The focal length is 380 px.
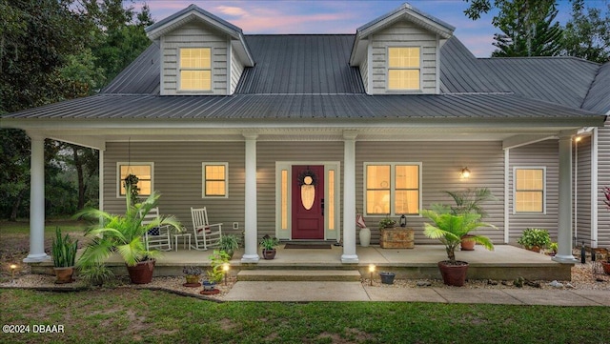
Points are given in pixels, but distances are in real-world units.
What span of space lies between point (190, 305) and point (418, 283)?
392cm

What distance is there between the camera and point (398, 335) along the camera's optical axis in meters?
4.44

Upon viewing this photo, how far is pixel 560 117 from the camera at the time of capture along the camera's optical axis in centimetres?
647

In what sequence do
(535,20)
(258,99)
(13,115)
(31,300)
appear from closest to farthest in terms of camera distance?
(535,20)
(31,300)
(13,115)
(258,99)

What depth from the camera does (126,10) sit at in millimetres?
8523

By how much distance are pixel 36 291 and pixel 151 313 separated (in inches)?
98.8

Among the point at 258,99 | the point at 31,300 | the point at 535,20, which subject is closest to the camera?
the point at 535,20

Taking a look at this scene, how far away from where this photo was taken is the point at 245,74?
407 inches

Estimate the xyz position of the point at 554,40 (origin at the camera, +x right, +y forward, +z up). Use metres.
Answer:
(14.51, 22.27, 7.66)

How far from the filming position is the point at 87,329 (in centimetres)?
467

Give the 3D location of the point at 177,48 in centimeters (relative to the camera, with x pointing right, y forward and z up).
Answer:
(-305, 916, 297)

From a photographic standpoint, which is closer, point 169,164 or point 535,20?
point 535,20

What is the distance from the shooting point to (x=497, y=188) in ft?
32.1

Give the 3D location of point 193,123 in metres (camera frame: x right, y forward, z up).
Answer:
(-1.97, 6.78, 0.86)

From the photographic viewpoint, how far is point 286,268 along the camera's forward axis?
722 cm

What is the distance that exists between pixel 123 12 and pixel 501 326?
895 cm

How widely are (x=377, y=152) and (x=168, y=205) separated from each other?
549cm

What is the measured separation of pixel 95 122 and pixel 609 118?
1140cm

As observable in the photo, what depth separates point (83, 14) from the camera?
27.1 ft

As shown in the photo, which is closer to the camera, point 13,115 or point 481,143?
point 13,115

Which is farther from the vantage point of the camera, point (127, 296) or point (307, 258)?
point (307, 258)

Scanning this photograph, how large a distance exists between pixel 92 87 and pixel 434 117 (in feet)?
60.1

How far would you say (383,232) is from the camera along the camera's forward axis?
9.01m
